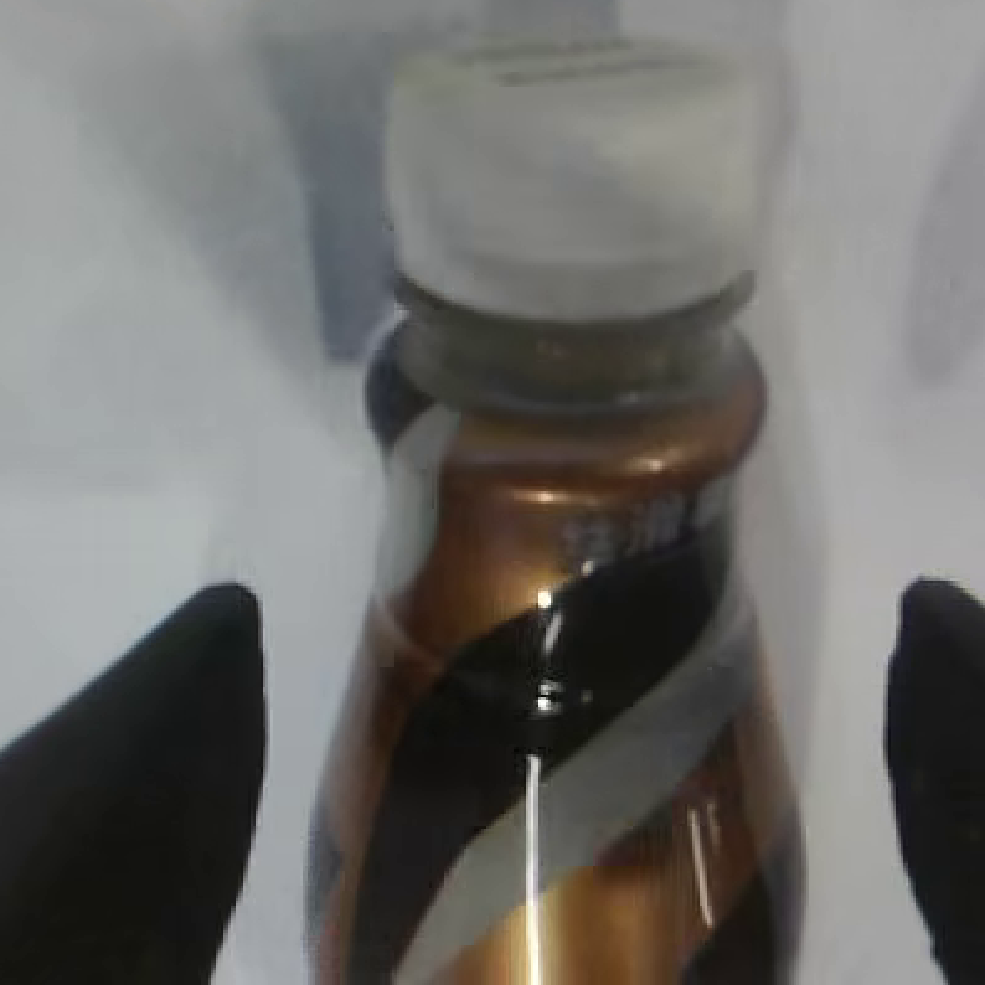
To center the white cap on the tool axis, the gripper moves 0.1 centimeters to the left and 5.2 centimeters up.
In the tool frame, the glossy brown coffee bottle is offset from the fingertips by 0.2 centimeters to the left, 0.5 centimeters down and 1.2 centimeters back.
